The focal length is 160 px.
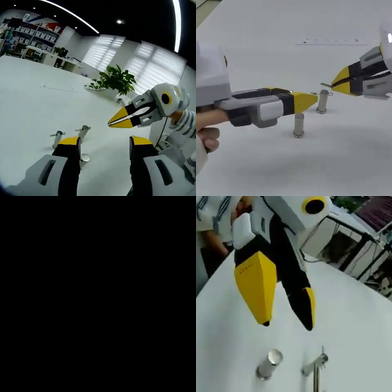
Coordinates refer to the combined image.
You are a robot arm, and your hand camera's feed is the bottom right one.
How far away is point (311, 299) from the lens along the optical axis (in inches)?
6.63

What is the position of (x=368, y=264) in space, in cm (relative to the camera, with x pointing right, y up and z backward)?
(94.7, 42.7, -192.4)

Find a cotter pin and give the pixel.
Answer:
(315,378)

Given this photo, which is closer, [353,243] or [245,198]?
[245,198]

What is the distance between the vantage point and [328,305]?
40.8 centimetres

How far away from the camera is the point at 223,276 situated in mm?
330

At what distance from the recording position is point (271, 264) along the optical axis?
0.113m

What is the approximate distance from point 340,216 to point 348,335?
0.491 m

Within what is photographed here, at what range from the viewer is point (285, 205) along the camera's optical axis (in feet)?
0.517

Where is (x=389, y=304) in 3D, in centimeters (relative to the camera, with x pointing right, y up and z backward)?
(42.1, -3.2, -62.4)

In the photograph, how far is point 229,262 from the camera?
1.215 ft

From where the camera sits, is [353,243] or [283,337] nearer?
[283,337]

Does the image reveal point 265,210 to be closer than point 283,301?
Yes

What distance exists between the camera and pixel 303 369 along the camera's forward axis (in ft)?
0.824

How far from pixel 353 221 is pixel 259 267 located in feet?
2.252

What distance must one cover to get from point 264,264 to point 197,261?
0.249 metres

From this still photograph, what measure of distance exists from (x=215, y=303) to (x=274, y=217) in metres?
0.188

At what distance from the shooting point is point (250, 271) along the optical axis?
0.105m
